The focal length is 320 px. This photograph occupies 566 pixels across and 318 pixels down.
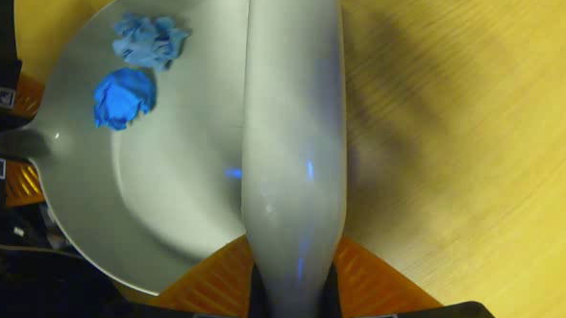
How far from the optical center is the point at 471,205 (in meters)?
0.200

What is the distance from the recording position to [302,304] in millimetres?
100

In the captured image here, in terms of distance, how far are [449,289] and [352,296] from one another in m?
0.175

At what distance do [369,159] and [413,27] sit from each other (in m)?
0.116

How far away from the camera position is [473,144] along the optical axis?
19.6 cm

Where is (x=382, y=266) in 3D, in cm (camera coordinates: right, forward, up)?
(3.9, 11.2, -5.0)

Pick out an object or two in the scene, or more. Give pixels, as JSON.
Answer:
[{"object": "dustpan", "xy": [168, 169]}]

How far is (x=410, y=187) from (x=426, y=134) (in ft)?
0.148

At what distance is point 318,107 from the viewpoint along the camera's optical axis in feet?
0.325

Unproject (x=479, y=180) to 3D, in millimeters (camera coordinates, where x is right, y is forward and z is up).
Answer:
(146, 197, -23)

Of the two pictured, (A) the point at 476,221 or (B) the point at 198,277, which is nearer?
(B) the point at 198,277

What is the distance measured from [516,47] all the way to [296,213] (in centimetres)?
23.5

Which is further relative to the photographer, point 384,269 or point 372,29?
point 372,29

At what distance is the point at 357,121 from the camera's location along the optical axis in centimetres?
20.9

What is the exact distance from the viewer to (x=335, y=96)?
10.2 cm

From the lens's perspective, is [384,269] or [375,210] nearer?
[384,269]

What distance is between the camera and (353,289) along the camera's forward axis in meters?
0.100

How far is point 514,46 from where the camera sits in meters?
0.181
